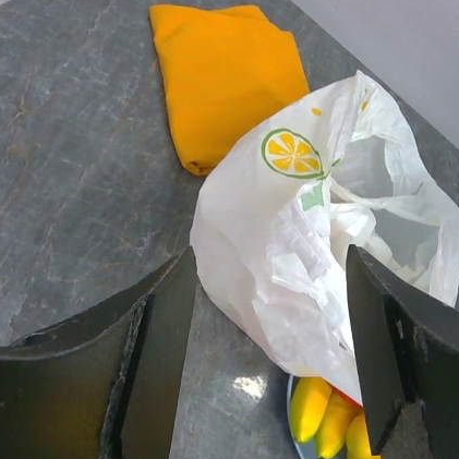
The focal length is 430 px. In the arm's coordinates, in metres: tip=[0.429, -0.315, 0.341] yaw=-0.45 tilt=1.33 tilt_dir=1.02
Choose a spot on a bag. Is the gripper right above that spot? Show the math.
Bag: at (328, 176)
Going straight down, the gripper lands at: (149, 351)
Offset right in the picture ≈ 0.109 m
Offset up in the picture ≈ 0.127 m
Picture right, in the arm's axes = (cos(yaw), sin(yaw)) = (cos(-0.45), sin(-0.45)) = (0.900, -0.435)
Picture up, in the arm's axes = (-sin(yaw), cos(yaw)) = (0.435, 0.900)
Move = offset right * picture right + offset up * picture up = 0.109 * (0.900, -0.435) + 0.127 * (0.435, 0.900) = (0.153, 0.067) m
Target = tip + move = (0.429, -0.315) + (0.153, 0.067) = (0.582, -0.248) m
Length of the move = sqrt(0.153^2 + 0.067^2) = 0.167 m
Lined up (within 0.02 m)? 0.167 >= 0.02, so no
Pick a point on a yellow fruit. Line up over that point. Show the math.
Yellow fruit: at (311, 394)
Going straight down, the gripper lands at: (149, 351)
Offset right in the picture ≈ 0.157 m
Offset up in the picture ≈ -0.038 m
Picture right, in the arm's axes = (cos(yaw), sin(yaw)) = (cos(-0.45), sin(-0.45)) = (0.900, -0.435)
Picture up, in the arm's axes = (-sin(yaw), cos(yaw)) = (0.435, 0.900)
Move = offset right * picture right + offset up * picture up = 0.157 * (0.900, -0.435) + (-0.038) * (0.435, 0.900) = (0.125, -0.102) m
Target = tip + move = (0.429, -0.315) + (0.125, -0.102) = (0.554, -0.417) m
Length of the move = sqrt(0.125^2 + (-0.102)^2) = 0.161 m
Already lined up (within 0.02 m)? 0.161 >= 0.02, so no
